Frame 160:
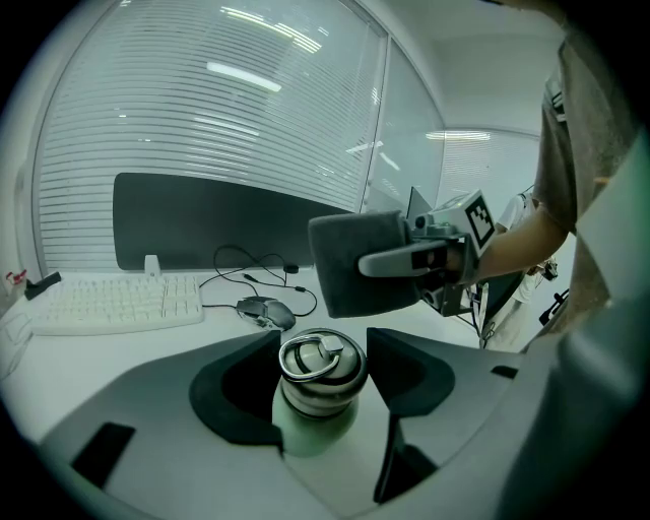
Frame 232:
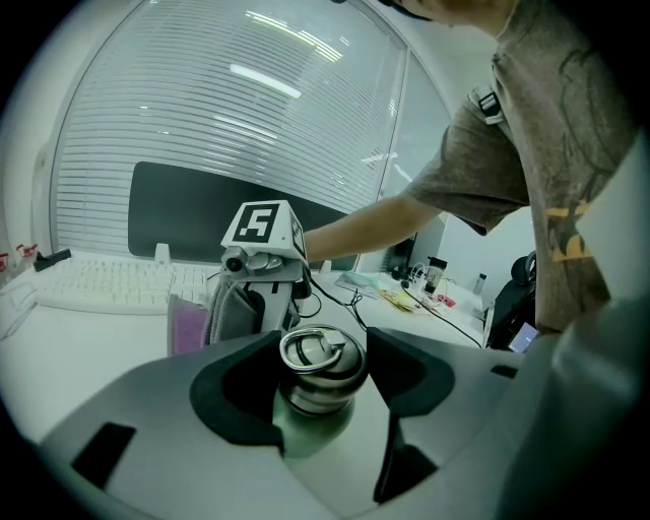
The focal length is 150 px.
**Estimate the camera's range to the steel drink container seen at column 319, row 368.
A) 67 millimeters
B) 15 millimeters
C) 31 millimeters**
A

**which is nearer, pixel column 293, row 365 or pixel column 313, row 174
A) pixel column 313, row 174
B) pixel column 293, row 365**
B

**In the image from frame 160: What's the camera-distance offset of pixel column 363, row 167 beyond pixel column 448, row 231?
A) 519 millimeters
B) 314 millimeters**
A

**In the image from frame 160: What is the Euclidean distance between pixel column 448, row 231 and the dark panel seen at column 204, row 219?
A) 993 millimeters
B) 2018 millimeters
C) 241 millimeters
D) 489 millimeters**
D

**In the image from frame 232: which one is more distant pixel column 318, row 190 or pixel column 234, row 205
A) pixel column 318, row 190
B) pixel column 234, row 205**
A

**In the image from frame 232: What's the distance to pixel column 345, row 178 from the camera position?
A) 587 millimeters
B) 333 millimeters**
A

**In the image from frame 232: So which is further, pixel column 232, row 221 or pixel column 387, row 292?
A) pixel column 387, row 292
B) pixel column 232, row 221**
A

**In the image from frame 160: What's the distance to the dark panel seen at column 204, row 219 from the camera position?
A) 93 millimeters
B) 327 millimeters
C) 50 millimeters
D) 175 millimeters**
B

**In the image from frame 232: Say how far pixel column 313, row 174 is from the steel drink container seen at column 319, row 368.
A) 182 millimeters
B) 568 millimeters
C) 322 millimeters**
B

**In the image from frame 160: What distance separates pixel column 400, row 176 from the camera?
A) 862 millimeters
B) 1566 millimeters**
A

